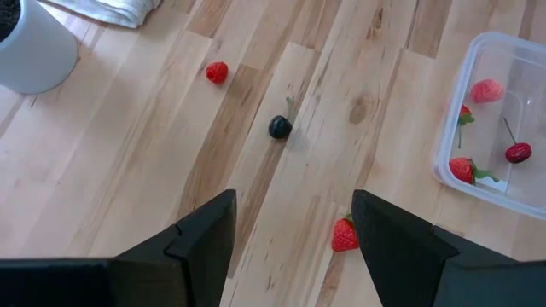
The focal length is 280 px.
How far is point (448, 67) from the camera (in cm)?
33.5
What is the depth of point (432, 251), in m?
0.062
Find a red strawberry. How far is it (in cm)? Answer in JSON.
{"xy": [344, 239], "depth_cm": 27.1}
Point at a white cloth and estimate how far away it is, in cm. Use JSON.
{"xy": [124, 13], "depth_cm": 32.7}
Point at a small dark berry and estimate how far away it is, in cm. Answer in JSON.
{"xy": [279, 124], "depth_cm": 30.0}
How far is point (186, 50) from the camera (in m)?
0.341
